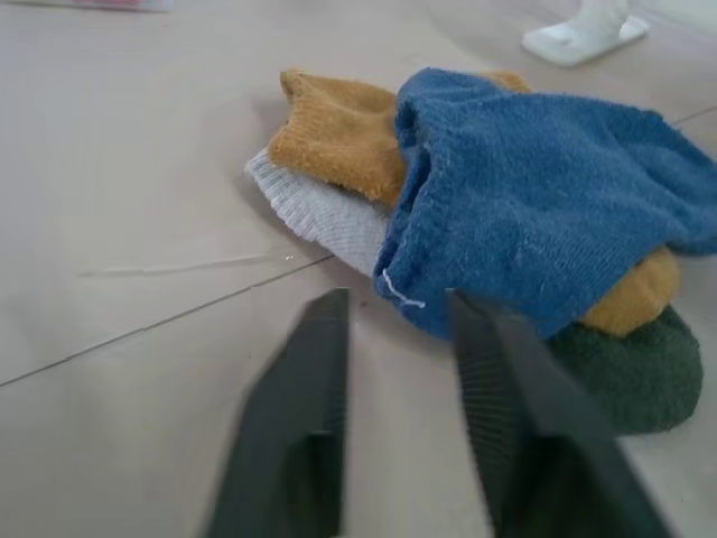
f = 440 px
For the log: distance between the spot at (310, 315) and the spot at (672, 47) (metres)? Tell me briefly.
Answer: Looks like 0.500 metres.
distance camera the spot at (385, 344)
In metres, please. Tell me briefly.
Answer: Close to 0.143 metres.
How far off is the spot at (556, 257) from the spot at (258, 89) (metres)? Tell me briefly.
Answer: roughly 0.185 metres
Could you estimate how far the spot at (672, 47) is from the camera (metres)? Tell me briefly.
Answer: That's 0.413 metres.
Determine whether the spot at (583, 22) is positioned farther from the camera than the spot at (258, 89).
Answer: Yes.
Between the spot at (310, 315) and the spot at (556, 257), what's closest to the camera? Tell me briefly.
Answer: That's the spot at (310, 315).
